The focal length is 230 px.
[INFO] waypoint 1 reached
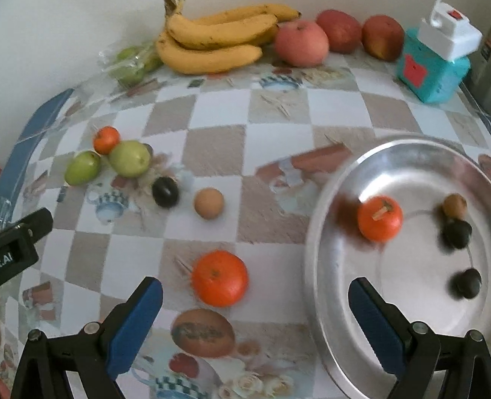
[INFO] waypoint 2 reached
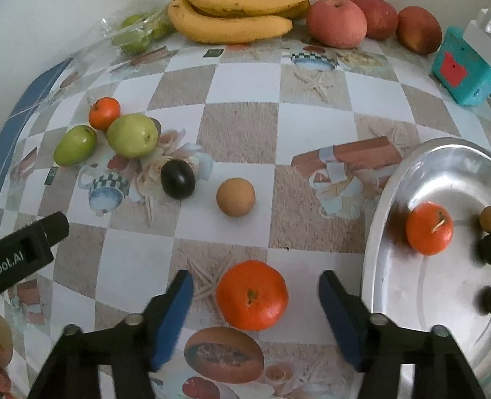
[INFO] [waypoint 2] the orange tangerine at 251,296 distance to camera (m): 0.110
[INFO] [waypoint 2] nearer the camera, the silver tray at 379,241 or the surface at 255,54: silver tray at 379,241
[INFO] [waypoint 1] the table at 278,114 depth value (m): 0.237
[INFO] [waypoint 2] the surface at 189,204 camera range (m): 0.169
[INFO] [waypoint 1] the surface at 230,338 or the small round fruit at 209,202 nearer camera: surface at 230,338
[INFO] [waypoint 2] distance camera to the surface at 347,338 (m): 0.068
